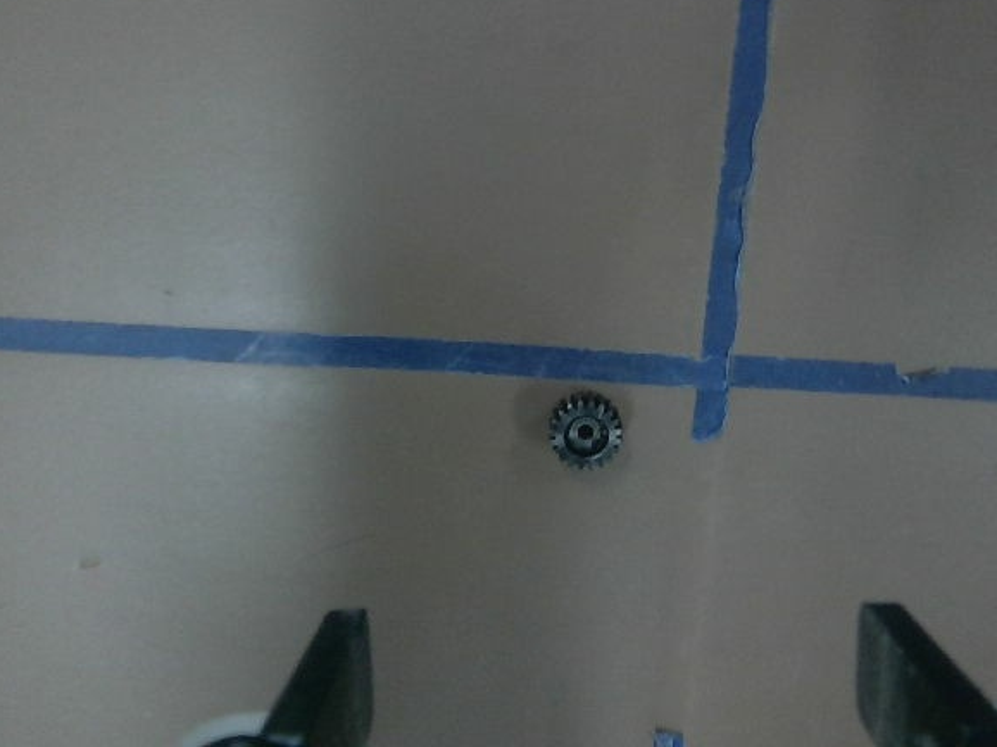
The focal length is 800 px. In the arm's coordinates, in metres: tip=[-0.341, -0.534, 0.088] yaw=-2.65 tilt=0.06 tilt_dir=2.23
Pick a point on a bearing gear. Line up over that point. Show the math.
Bearing gear: at (585, 426)
Going straight down, the gripper lands at: (584, 470)
Gap right in the picture ≈ 0.000 m
Gap up in the picture ≈ 0.016 m
Picture right, in the arm's axes = (cos(yaw), sin(yaw)) = (cos(-2.65), sin(-2.65)) = (-0.882, -0.472)
Picture up, in the arm's axes = (-sin(yaw), cos(yaw)) = (0.472, -0.882)
Move = gap right × picture right + gap up × picture up = 0.000 × (-0.882, -0.472) + 0.016 × (0.472, -0.882) = (0.008, -0.014) m
New position = tip + move = (-0.341, -0.534) + (0.008, -0.014) = (-0.333, -0.548) m
Length of the move = √(0.008² + (-0.014)²) = 0.016 m
Lined up before moving (within 0.02 m)? 0.016 < 0.02, so yes
